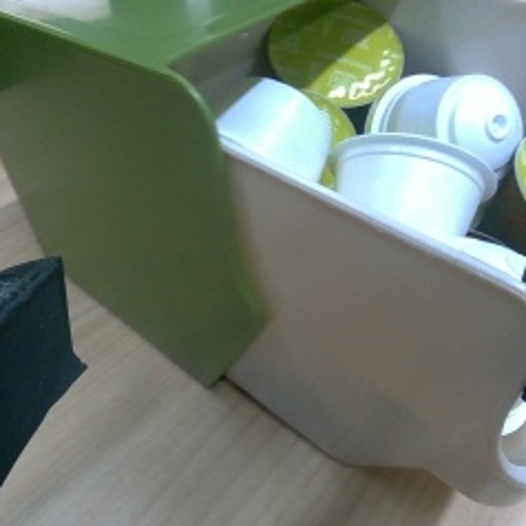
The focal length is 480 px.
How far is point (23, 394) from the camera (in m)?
0.08
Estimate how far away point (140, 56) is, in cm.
10.8
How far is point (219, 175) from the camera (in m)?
0.11
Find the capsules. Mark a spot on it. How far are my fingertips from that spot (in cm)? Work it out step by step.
Where the fingertips would meet: at (284, 297), depth ≈ 11.4 cm
Capsules: at (409, 180), depth ≈ 14.1 cm
Ahead = object depth − fingertip depth = 14.1 − 11.4 = 2.7 cm
Right of the fingertips ≈ 3.9 cm
Down from the fingertips ≈ -3.3 cm
Distance = √(ahead² + right² + down²) = √(2.7² + 3.9² + (-3.3)²) = 5.8 cm
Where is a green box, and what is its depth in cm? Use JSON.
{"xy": [109, 186], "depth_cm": 14.7}
